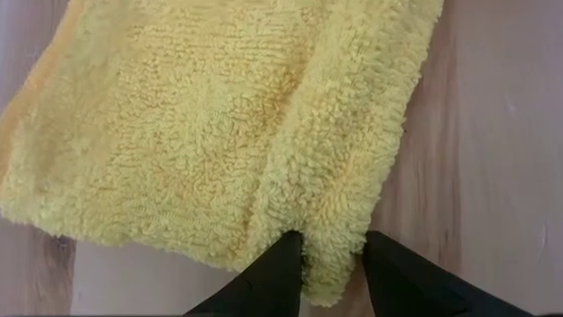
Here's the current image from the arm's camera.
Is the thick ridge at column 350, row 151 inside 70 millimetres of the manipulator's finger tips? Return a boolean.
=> True
